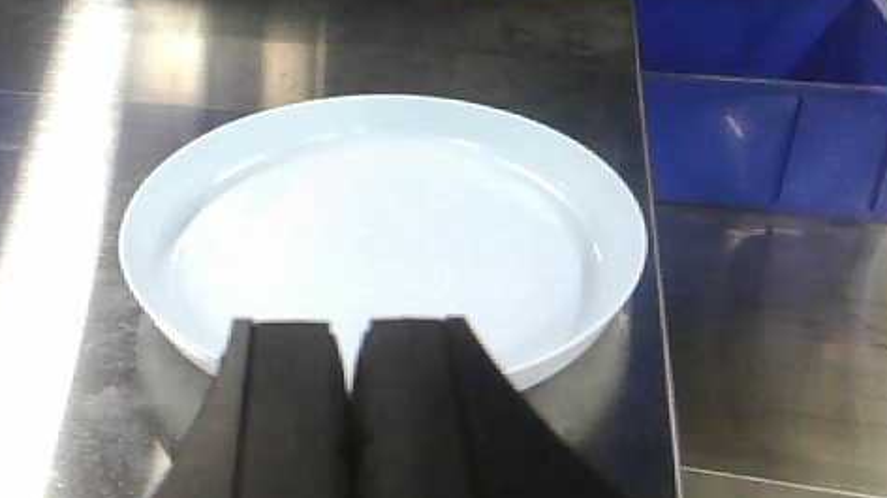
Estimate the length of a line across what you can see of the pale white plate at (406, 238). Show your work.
Physical size ≈ 18.2 cm
Opposite edges: (122, 223), (645, 251)
Size in pixels = √((645 − 122)² + (251 − 223)²) = 524 px
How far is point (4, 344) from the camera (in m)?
0.310
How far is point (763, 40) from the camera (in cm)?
101.4
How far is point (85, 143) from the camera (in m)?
0.431
